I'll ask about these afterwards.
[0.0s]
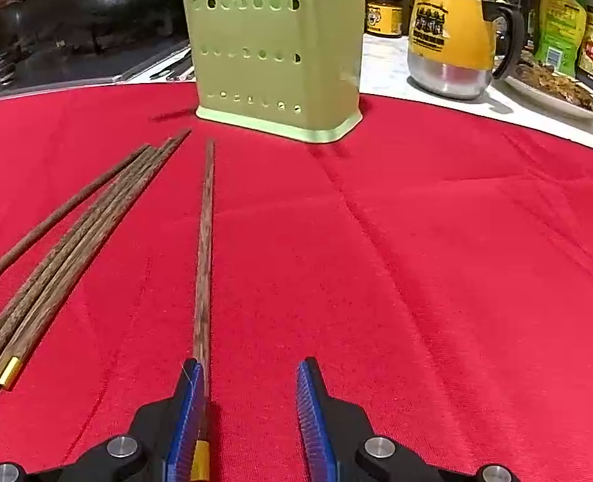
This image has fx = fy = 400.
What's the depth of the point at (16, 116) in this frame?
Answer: Close to 39.4 centimetres.
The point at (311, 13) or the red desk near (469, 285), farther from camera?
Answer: The more distant is the point at (311, 13).
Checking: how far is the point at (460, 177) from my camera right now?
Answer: Roughly 27.1 centimetres from the viewpoint.
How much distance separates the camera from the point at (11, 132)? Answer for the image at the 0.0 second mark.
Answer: Depth: 35.6 centimetres.
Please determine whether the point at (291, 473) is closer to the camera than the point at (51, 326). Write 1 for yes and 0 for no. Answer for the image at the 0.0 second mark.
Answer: 1
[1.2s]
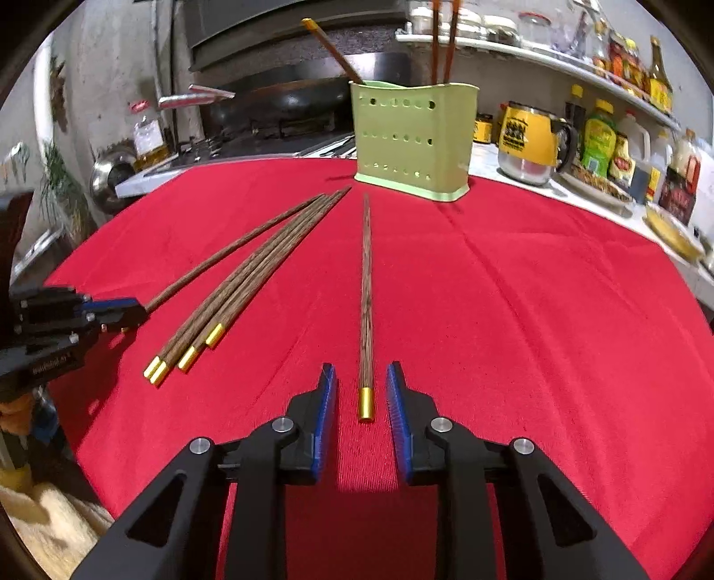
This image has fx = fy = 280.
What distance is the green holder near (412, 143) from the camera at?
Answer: Looks like 25.5 centimetres.
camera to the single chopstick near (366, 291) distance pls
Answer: Close to 17.3 centimetres.
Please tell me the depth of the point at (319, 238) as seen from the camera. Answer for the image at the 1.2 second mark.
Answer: Maybe 23.0 centimetres.
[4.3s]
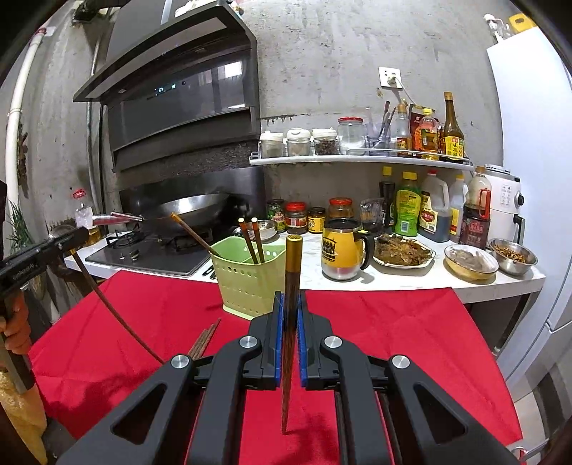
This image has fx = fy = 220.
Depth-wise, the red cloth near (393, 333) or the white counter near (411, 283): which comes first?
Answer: That would be the red cloth.
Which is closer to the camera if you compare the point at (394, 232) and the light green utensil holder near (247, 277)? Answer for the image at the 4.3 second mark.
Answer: That would be the light green utensil holder near (247, 277).
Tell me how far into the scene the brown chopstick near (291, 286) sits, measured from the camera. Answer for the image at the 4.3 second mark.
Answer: Approximately 9.2 centimetres.
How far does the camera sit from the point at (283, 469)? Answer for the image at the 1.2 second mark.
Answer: It's 6.1 centimetres away.
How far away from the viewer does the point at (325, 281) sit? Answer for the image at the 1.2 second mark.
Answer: Its depth is about 18.8 centimetres.
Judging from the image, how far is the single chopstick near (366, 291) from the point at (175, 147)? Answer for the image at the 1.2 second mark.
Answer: approx 143.7 centimetres
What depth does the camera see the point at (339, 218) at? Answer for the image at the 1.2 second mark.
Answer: Roughly 25.5 centimetres.
